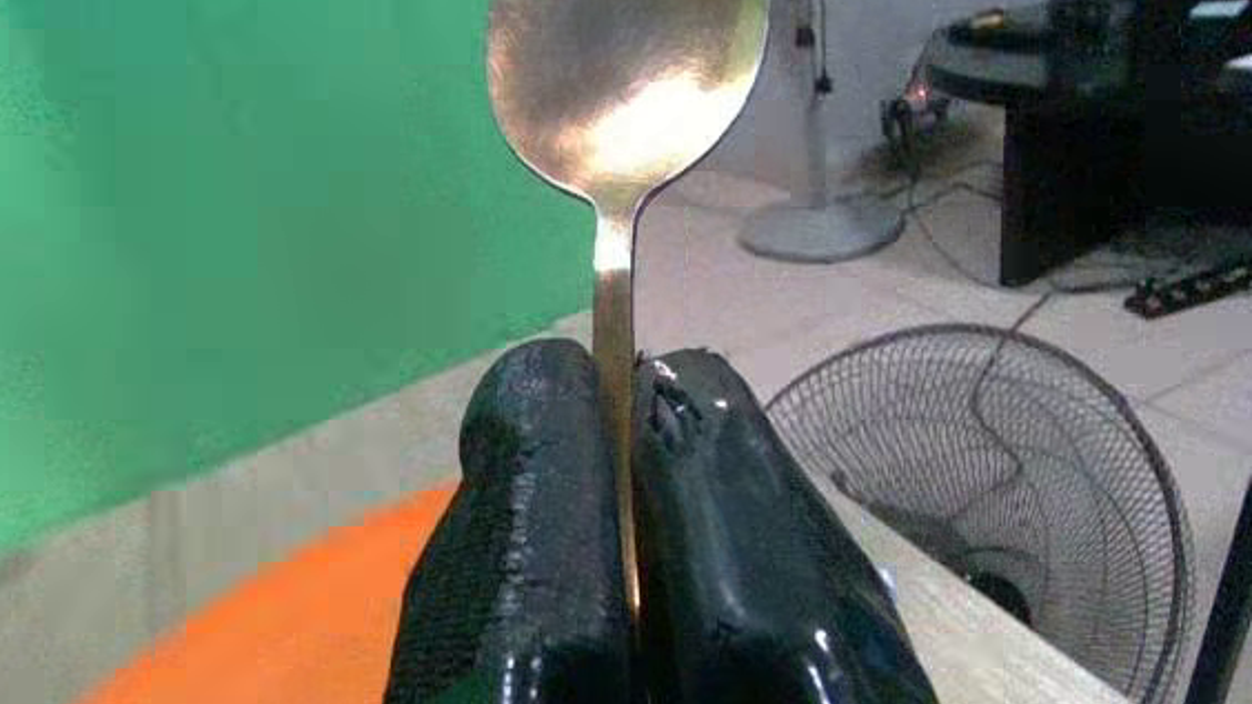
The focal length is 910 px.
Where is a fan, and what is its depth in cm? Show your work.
Location: (973, 436)
Endpoints: (852, 349), (1191, 593)
Size in the image = sqrt((1191 - 852)^2 + (593 - 349)^2) = 418 px
Real size ≈ 33.3 cm
Distance from the camera = focal length * real size / size in the image = 910 * 33.3 / 418 = 72.5 cm
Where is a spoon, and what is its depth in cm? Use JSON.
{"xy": [627, 25], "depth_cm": 11.8}
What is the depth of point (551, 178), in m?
0.121
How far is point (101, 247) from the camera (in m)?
0.352
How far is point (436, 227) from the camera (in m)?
0.406
